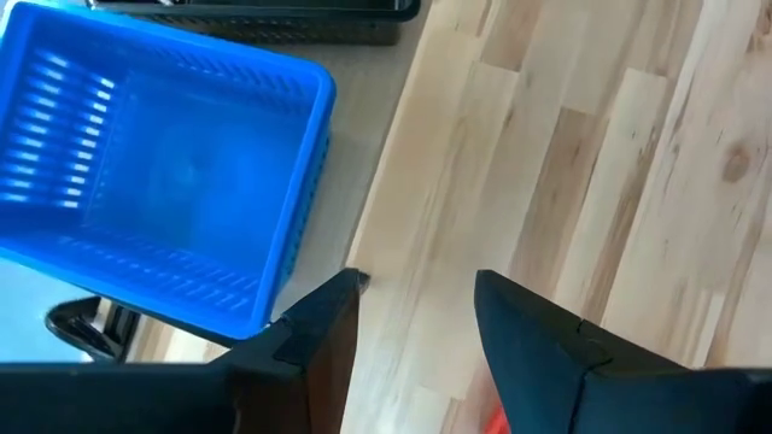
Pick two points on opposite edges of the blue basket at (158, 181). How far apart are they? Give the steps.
Actual span ≈ 11.3 cm
Edges: (113, 298), (178, 30)
Span in the image = √((178 - 113)² + (298 - 30)²) = 276 px
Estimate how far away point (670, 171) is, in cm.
33.8
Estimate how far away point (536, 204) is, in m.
0.350
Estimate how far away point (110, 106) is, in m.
0.215
